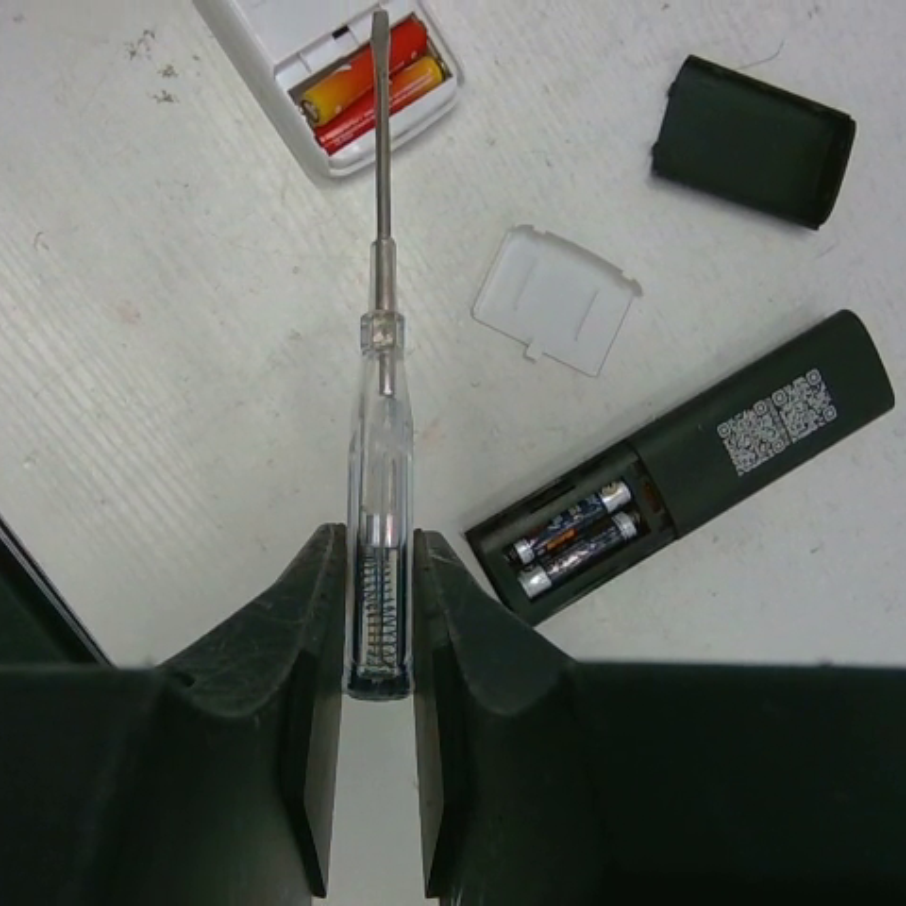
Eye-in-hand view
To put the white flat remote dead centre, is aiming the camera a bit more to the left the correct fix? Yes.
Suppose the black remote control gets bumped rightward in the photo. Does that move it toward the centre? No.
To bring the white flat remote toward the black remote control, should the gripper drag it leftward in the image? No.
